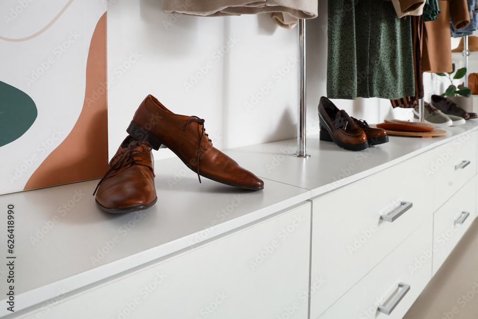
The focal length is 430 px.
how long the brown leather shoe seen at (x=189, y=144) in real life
1.0 ft
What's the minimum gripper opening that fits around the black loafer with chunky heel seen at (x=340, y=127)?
0.3 ft
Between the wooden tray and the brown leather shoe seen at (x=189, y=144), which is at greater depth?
The wooden tray
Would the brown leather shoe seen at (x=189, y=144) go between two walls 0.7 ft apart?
Yes
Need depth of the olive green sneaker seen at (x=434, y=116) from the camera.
6.8 ft
